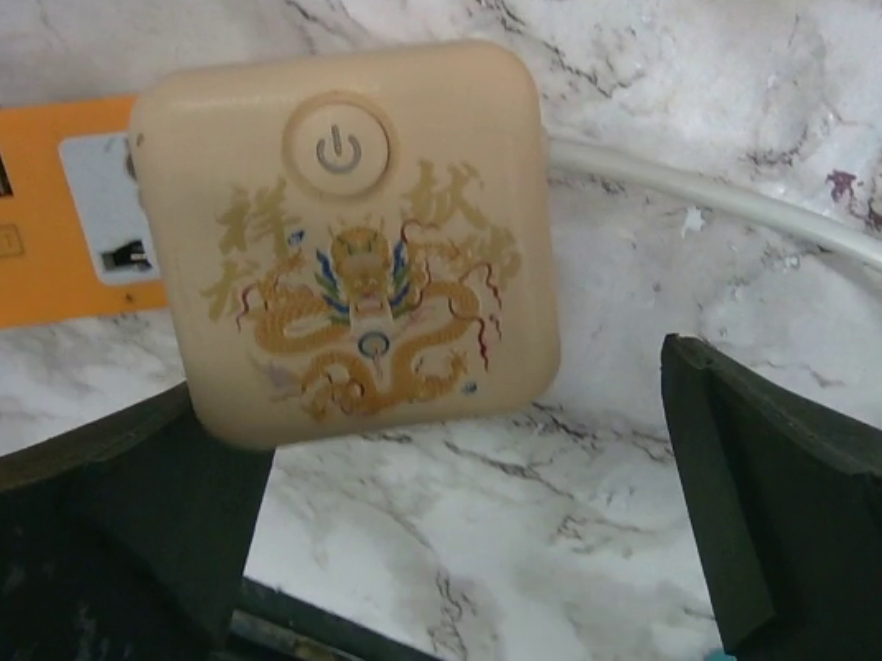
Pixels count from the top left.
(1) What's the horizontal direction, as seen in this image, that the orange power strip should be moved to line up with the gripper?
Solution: Right
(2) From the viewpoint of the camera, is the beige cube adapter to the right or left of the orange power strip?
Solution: Right
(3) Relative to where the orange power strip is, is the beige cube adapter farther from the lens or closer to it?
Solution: Closer
